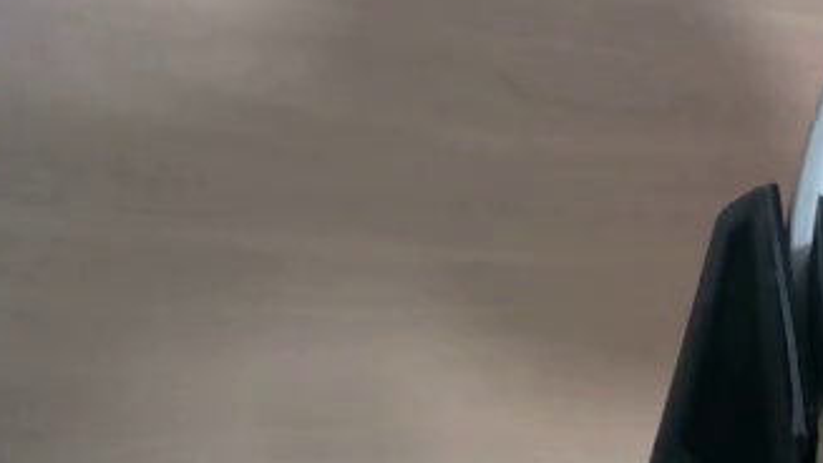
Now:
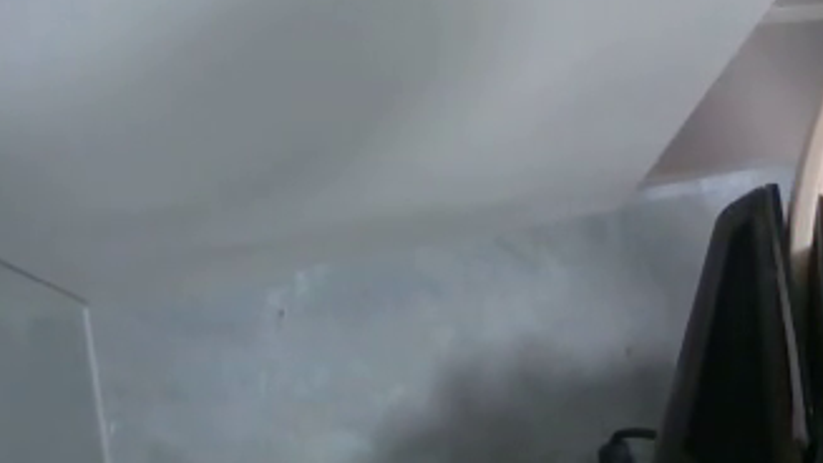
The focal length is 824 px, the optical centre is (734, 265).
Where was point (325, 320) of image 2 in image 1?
out of view
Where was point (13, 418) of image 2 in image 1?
out of view
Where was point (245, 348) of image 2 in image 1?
out of view
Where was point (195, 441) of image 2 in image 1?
out of view
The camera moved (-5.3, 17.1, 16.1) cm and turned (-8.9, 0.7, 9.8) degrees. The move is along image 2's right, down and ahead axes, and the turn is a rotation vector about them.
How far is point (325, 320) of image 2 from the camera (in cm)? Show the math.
Same point in image 1: out of view, so can't triangulate
Depth by eye ~ 71.8 cm
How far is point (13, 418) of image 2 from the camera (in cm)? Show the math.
Same point in image 1: out of view, so can't triangulate
Depth by eye ~ 50.5 cm
